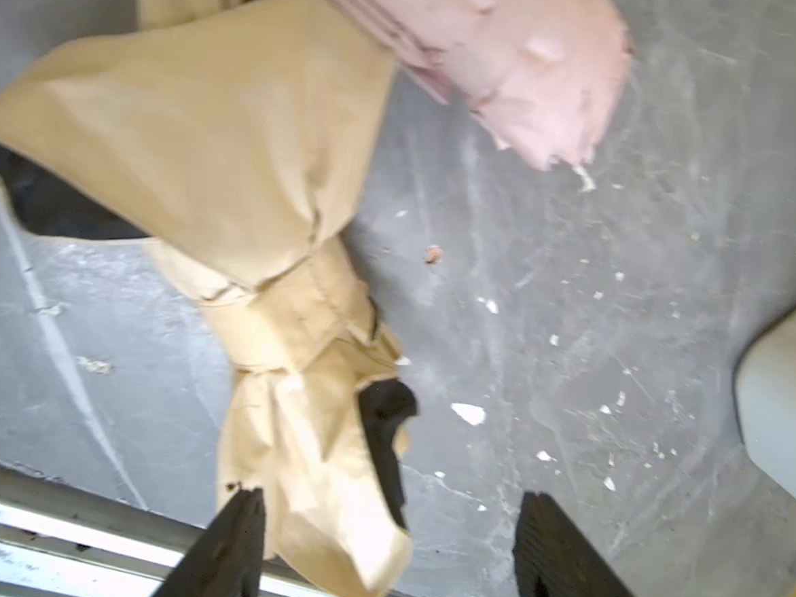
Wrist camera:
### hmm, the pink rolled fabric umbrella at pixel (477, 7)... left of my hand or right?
Right.

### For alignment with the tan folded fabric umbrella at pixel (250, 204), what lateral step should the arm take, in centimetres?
Left 4.0 cm.

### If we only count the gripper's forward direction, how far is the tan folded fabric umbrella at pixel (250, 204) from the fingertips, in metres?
Around 0.069 m.

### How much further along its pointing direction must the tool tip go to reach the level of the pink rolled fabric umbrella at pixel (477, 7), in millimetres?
Around 111 mm.

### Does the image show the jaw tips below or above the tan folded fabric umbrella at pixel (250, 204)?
Below.

